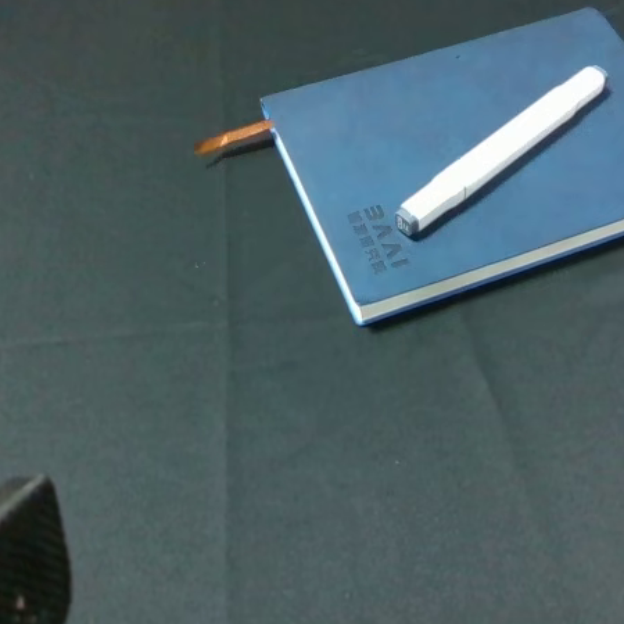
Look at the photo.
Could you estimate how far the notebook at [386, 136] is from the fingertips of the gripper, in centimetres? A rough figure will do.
35 cm
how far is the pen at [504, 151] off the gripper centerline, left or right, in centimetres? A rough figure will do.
6 cm right
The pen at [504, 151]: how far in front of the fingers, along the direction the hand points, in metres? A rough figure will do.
0.32 m
